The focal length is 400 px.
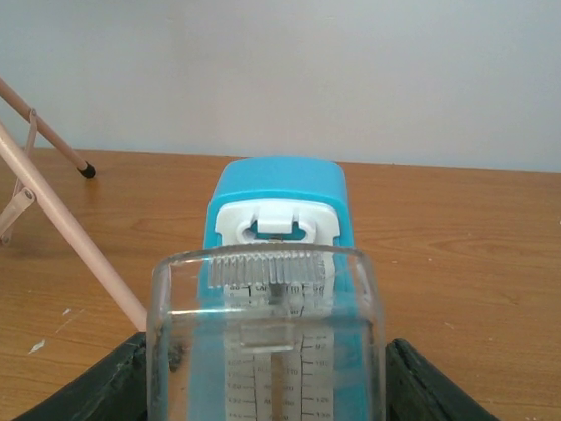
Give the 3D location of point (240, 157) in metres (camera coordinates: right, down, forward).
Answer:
(-0.063, -0.081, 0.611)

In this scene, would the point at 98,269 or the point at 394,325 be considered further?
the point at 394,325

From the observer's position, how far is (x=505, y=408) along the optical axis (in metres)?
0.259

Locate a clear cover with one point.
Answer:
(265,383)

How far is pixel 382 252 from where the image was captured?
402 millimetres

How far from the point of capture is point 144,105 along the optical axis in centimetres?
60.1

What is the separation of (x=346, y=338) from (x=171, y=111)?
1.894 ft

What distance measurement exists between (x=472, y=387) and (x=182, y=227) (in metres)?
0.318

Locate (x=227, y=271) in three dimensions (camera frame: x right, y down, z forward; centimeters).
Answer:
(-1.1, 1.2, 7.9)

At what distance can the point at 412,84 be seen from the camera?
0.523 metres

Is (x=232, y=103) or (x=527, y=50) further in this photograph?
(x=232, y=103)

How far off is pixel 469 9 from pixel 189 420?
1.762ft

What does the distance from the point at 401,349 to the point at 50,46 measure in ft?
2.204

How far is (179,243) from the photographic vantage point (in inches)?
16.53

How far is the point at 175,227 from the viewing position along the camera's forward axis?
17.59 inches

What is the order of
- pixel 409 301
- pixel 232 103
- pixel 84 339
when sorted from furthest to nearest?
pixel 232 103, pixel 409 301, pixel 84 339

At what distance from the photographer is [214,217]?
109 mm

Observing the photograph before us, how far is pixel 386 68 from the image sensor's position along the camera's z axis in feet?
1.700
